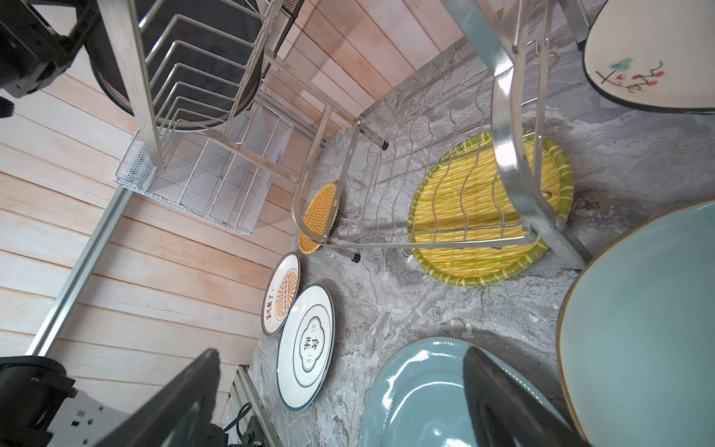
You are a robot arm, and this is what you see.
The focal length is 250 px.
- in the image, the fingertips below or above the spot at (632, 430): above
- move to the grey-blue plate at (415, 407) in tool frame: 82 millimeters right / 195 millimeters down / 88 millimeters forward
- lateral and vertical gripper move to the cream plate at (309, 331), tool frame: 56 millimeters left / 315 millimeters down
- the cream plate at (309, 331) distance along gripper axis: 283 millimeters
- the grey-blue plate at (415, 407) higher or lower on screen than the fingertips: lower
